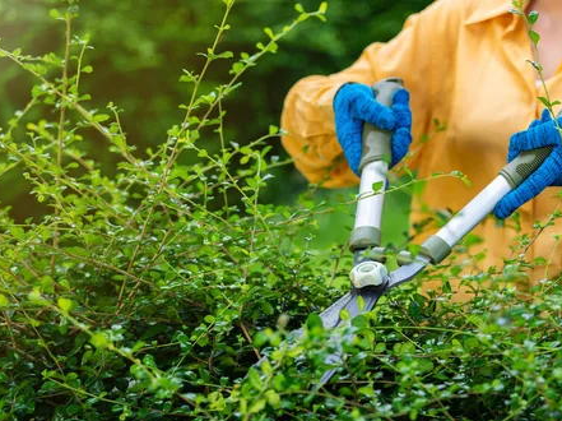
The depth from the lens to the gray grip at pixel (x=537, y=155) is 1.54 metres.
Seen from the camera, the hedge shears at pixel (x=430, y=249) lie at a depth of 1.42 metres.
